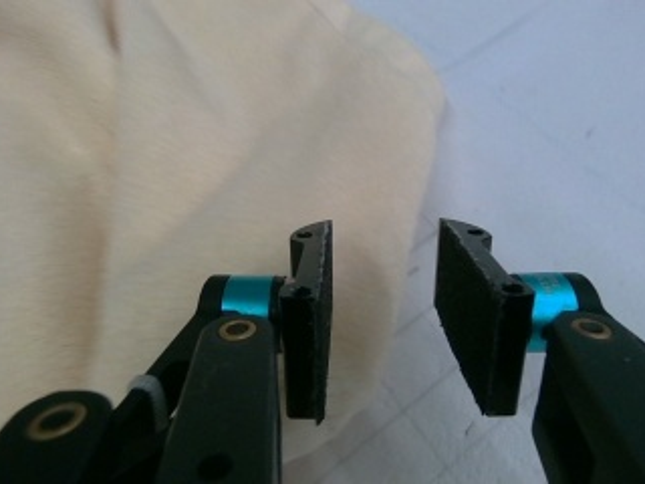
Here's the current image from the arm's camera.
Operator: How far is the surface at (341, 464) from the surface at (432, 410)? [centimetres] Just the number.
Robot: 3.2
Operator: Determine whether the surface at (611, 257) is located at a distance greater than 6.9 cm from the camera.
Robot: Yes
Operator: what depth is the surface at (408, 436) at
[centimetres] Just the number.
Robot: 13.1
